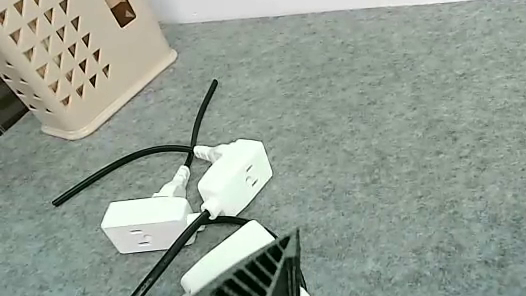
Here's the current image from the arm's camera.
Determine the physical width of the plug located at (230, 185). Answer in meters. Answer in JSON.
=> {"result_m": 0.032}
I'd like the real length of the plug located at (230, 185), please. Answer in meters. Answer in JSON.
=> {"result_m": 0.054}
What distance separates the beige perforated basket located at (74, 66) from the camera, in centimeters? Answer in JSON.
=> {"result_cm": 37.2}
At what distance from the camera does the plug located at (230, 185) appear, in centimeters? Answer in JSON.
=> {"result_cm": 26.6}
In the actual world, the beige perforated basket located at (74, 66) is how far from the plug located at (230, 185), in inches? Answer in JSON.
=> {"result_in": 8.1}
